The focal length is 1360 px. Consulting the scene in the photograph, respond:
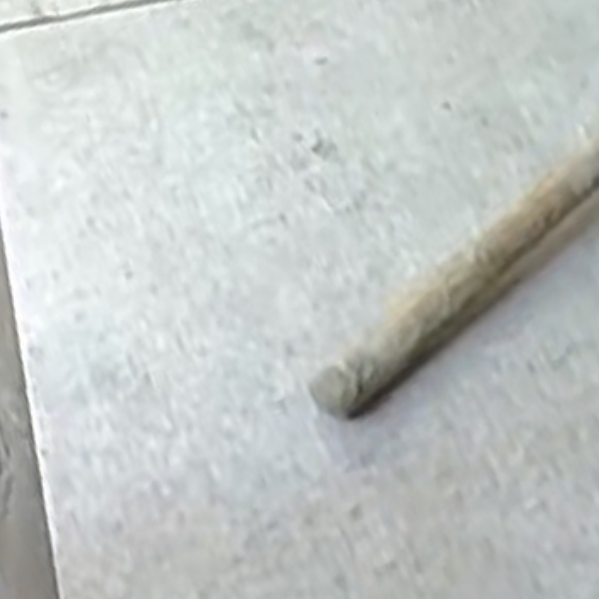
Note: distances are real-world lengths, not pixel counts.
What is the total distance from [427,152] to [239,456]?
0.194 meters

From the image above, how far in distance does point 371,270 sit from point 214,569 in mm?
163

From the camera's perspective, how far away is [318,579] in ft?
1.650

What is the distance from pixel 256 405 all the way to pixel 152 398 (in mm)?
43

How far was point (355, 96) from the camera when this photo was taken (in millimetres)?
670

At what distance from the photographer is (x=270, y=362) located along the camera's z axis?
56.4 cm

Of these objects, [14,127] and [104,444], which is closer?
[104,444]

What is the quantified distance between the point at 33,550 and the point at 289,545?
0.099 metres

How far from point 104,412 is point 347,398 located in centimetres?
9.9

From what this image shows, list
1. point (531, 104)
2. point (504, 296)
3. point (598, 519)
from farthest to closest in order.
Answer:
point (531, 104) → point (504, 296) → point (598, 519)

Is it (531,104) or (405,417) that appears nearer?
(405,417)

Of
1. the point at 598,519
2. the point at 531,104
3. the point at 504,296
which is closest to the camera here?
the point at 598,519

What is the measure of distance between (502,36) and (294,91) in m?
0.117

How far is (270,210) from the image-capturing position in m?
0.622

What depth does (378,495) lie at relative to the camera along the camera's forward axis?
52.5 centimetres

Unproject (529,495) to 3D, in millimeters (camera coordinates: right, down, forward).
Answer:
(87, 74, 520)

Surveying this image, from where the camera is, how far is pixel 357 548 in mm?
512

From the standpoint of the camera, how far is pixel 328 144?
25.56 inches

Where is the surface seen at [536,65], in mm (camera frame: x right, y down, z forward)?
(121, -119, 682)

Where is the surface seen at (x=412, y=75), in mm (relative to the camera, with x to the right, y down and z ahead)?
(57, -112, 675)

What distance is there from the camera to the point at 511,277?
1.903 feet

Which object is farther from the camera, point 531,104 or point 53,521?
point 531,104

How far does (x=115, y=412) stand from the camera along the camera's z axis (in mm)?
553
